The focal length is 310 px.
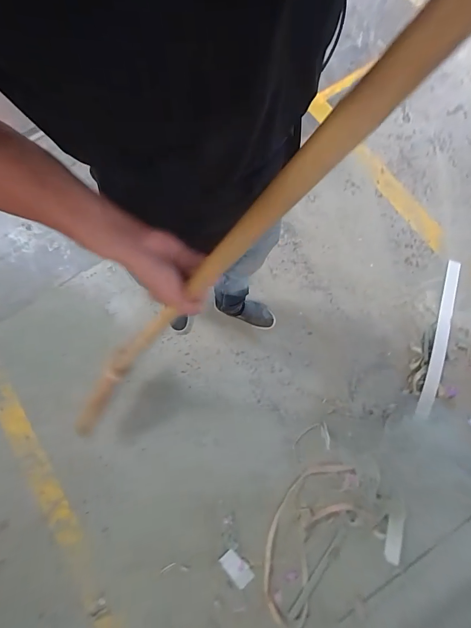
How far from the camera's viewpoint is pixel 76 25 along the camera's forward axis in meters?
0.309

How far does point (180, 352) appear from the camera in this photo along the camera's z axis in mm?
1278

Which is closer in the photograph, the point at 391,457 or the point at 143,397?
the point at 391,457

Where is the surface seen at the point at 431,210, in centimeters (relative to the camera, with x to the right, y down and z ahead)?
(84.1, -44.3, 136.7)

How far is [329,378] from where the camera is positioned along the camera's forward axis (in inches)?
47.87

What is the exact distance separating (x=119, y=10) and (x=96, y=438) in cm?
124.3

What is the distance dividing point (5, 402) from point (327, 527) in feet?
4.315

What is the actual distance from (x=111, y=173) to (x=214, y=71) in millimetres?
158

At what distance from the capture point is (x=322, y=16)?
0.957 ft

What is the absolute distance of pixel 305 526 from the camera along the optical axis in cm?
109.3

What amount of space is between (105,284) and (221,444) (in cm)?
81.1

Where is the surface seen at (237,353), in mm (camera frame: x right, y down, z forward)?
(8, 162, 1282)

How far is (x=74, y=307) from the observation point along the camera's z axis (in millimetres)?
1329

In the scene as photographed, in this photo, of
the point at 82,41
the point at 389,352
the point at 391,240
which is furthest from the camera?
the point at 391,240

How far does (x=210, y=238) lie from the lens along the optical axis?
1.323 ft

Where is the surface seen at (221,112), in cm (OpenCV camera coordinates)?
(-1.6, -22.8, 36.4)

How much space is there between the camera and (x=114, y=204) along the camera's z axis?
366 mm

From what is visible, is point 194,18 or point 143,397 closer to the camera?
point 194,18

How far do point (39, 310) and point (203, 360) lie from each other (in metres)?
0.728

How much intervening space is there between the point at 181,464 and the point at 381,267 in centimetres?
113.4

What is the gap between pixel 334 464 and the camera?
3.691 ft

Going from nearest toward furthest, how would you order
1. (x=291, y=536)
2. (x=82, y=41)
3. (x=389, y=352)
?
(x=82, y=41), (x=291, y=536), (x=389, y=352)

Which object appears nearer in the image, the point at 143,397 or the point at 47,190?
the point at 47,190
